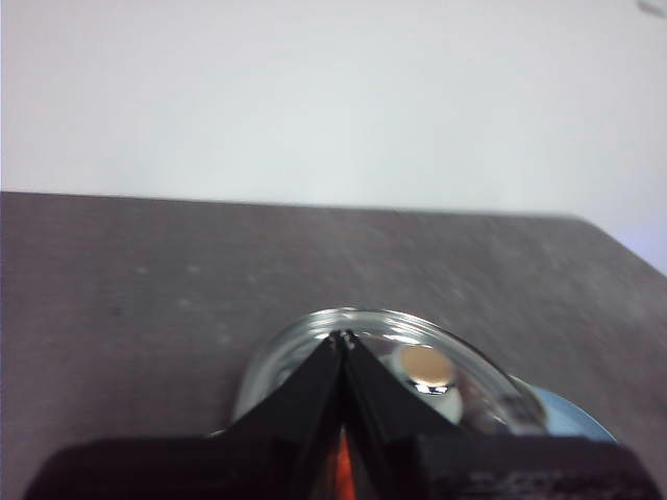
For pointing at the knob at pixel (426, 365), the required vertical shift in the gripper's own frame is down.
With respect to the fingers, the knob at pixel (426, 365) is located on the right.
